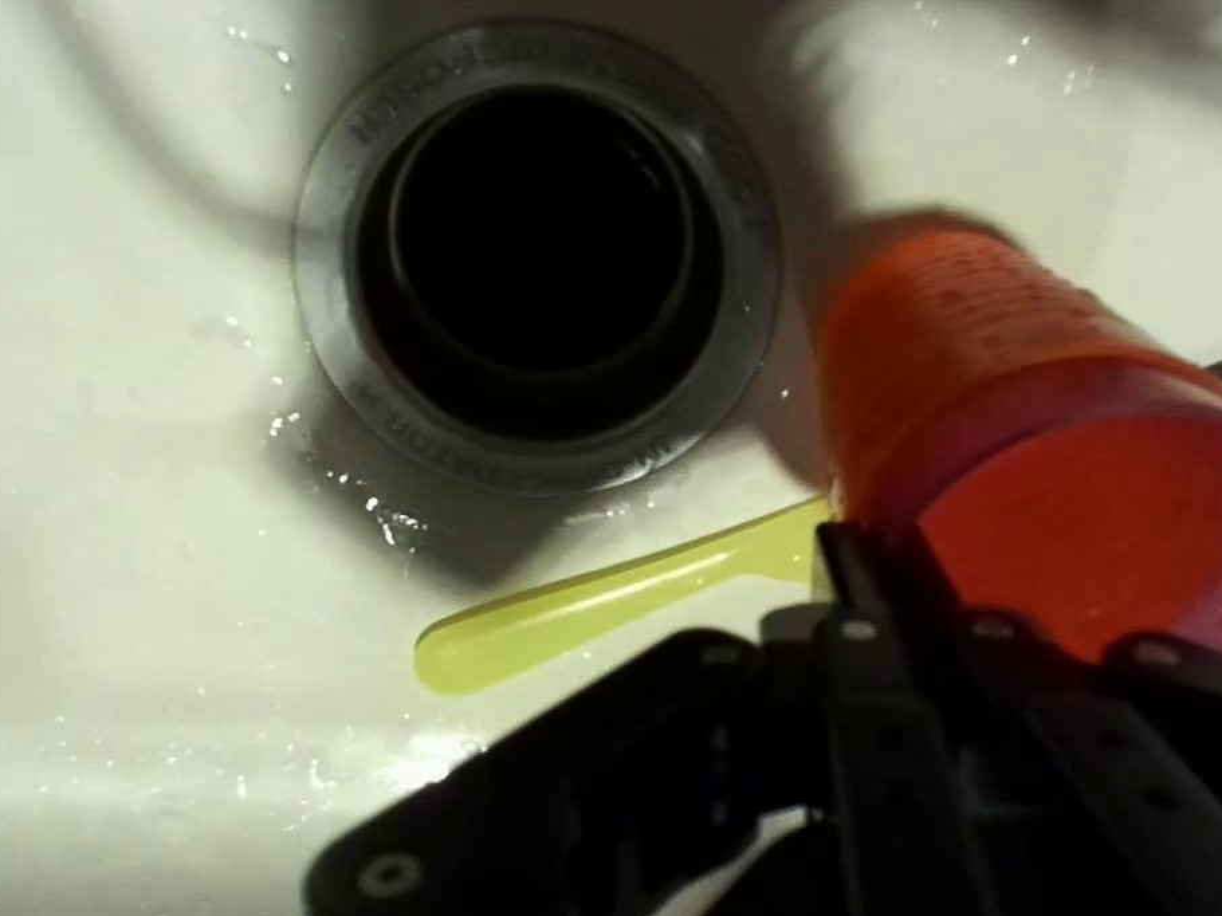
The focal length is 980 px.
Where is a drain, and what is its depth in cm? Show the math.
Location: (537, 236)
Edges: (297, 257), (778, 257)
Apparent size = 778 - 297 = 481 px
Physical size: about 11.1 cm
Depth = focal length * physical size / apparent size = 980 * 11.1 / 481 = 22.6 cm
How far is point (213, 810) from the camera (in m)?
0.272
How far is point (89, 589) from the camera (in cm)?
24.5
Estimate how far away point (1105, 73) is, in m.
0.227
